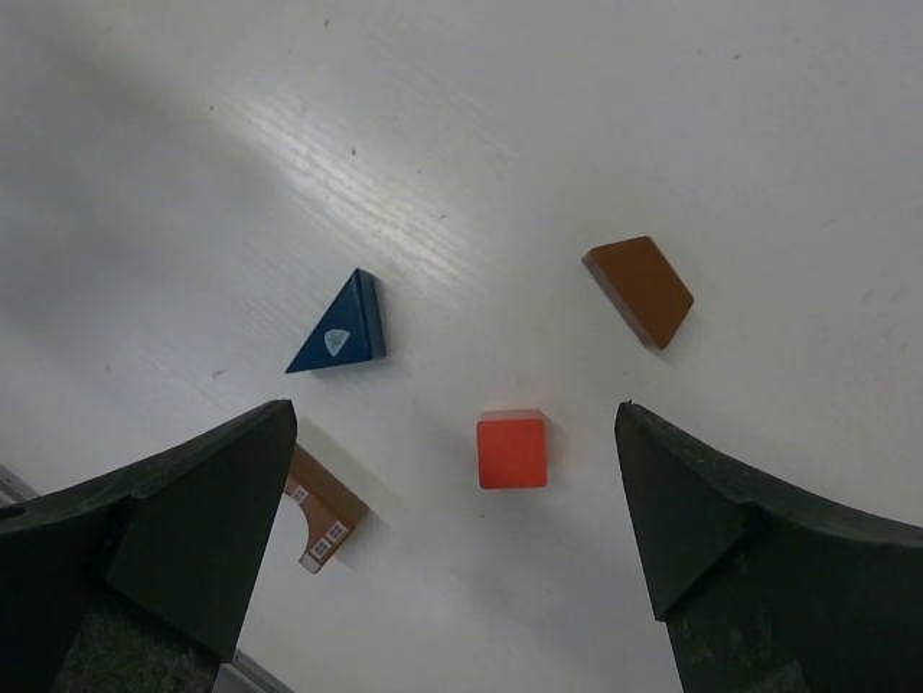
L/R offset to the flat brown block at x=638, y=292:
7 cm right
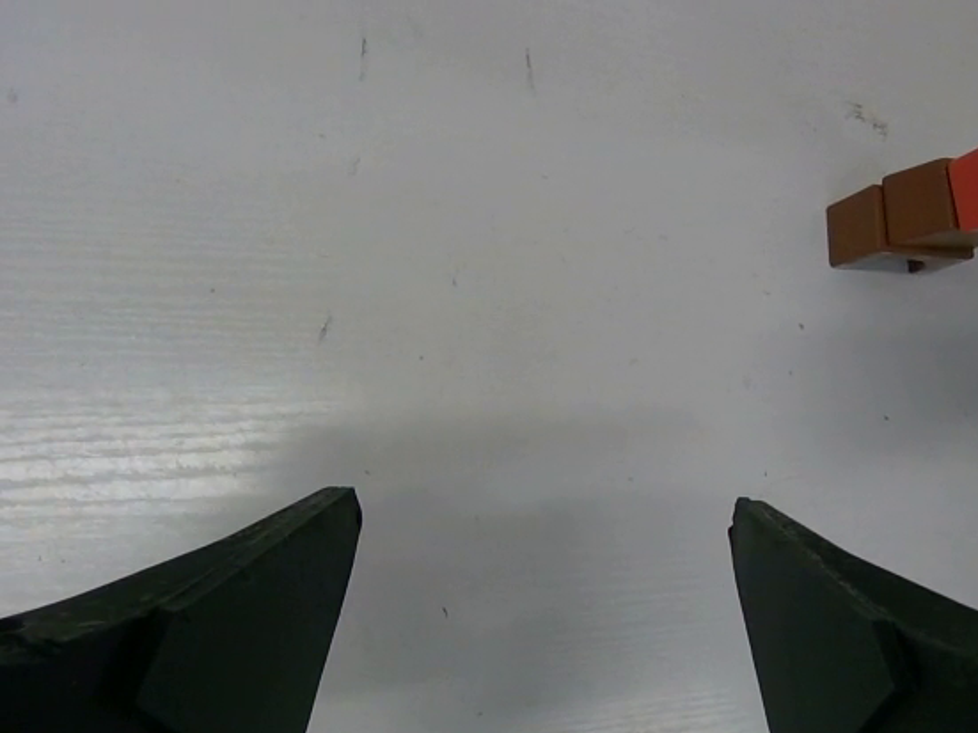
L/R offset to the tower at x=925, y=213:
15 cm right
